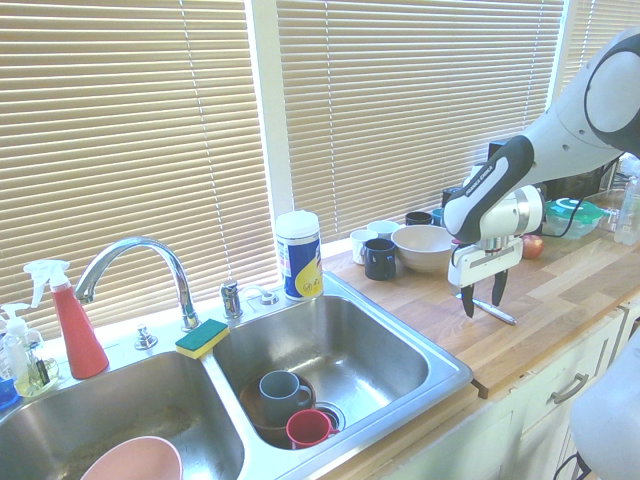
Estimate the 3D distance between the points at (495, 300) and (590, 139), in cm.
53.1
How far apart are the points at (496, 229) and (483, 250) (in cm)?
14.3
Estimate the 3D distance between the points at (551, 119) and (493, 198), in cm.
14.1
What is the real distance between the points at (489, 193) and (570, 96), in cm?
17.6
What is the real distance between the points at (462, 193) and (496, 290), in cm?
35.1
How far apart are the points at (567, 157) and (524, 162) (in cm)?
5.2
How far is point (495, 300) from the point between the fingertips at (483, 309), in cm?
4.1
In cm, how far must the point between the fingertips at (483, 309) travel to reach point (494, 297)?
4.3
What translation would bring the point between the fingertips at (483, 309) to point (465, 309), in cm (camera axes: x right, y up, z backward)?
-4.9, 0.3, 1.9
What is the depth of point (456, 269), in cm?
83.0
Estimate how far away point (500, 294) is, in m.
0.923
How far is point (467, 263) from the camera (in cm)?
83.0
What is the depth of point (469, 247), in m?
0.840
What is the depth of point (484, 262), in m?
0.854
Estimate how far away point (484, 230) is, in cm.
70.6
